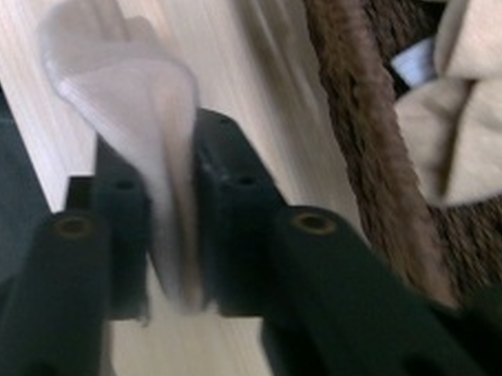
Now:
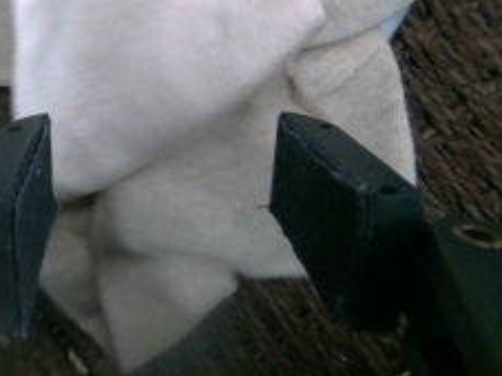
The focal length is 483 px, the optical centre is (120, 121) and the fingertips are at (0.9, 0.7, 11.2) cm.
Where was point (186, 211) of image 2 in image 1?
out of view
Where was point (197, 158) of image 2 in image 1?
out of view
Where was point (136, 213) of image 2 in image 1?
out of view
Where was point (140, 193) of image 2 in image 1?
out of view
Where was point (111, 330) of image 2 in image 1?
[453, 173]
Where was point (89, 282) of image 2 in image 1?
[444, 143]
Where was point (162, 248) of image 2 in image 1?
out of view
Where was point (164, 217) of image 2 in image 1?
out of view
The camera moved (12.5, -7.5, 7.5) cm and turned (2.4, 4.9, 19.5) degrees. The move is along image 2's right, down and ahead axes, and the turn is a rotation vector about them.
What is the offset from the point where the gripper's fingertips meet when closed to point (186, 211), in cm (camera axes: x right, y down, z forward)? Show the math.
Same point in image 1: out of view, so can't triangulate
Depth ~ 12.9 cm
Right of the camera = (x - centre x) * depth / focal length = (186 - 120) * 12.9 / 483 = 1.8 cm
Down from the camera = (y - centre y) * depth / focal length = (211 - 121) * 12.9 / 483 = 2.4 cm
From the fingertips = (right, down, depth) - fingertips = (1.8, 2.4, 12.9) - (0.9, 0.7, 11.2) = (0.9, 1.7, 1.7) cm
Would closing now pinch that exact spot? no
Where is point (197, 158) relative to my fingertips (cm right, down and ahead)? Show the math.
Same point in image 1: out of view, so can't triangulate
Depth ~ 13.3 cm
Right of the camera = (x - centre x) * depth / focal length = (197 - 120) * 13.3 / 483 = 2.1 cm
Down from the camera = (y - centre y) * depth / focal length = (158 - 121) * 13.3 / 483 = 1.0 cm
From the fingertips = (right, down, depth) - fingertips = (2.1, 1.0, 13.3) - (0.9, 0.7, 11.2) = (1.2, 0.3, 2.1) cm
Would closing now pinch that exact spot? no
